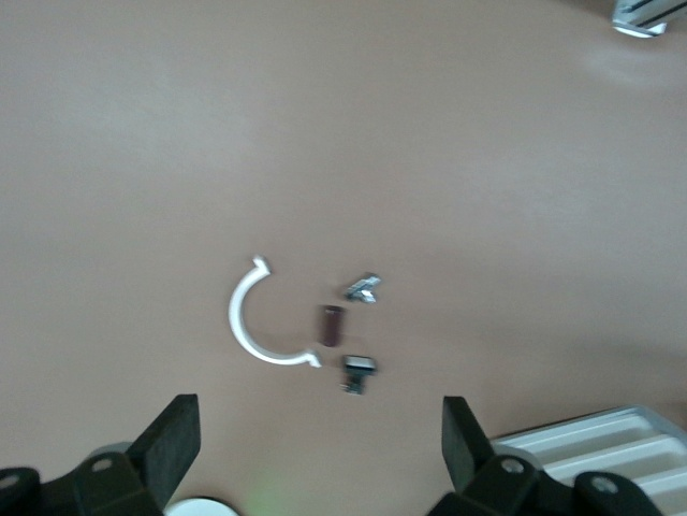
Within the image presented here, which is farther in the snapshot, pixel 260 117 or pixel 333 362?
pixel 333 362

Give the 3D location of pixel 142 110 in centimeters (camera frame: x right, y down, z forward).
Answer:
(-29.8, -22.2, 60.1)

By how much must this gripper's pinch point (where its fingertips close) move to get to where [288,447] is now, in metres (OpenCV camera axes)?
(-0.091, 0.257, 0.551)

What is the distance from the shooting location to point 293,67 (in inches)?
23.86

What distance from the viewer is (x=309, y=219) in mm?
649

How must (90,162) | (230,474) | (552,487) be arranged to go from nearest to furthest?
(552,487), (90,162), (230,474)

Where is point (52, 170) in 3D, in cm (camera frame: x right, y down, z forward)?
(-43.4, -13.6, 60.7)

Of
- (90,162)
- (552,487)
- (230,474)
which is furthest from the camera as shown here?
(230,474)

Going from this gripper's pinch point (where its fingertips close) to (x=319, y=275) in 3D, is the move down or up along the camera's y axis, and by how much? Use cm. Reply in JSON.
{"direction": "up", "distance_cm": 4.1}

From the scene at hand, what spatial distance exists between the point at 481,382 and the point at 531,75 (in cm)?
50.5

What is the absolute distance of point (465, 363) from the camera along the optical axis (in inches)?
28.09

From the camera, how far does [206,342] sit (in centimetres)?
67.2

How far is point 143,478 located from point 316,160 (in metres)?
0.563

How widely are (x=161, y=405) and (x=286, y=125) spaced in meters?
0.496

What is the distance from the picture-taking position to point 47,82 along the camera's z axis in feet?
1.920

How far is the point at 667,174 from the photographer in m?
0.680

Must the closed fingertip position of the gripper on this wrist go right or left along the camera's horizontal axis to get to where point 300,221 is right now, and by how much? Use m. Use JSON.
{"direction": "left", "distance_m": 0.063}

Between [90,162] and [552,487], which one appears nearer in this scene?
[552,487]

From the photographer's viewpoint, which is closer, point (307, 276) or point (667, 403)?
point (307, 276)

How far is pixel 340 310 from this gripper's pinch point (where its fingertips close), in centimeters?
49.9

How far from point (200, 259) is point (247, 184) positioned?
0.139m

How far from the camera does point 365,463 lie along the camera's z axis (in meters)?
0.733

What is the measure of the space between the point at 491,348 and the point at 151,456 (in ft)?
2.215

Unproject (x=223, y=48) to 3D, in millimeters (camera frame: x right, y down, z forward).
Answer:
(-177, -307, 594)

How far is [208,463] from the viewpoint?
710 millimetres

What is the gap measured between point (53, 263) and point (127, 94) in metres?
0.281

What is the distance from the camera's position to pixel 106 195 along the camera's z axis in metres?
0.619
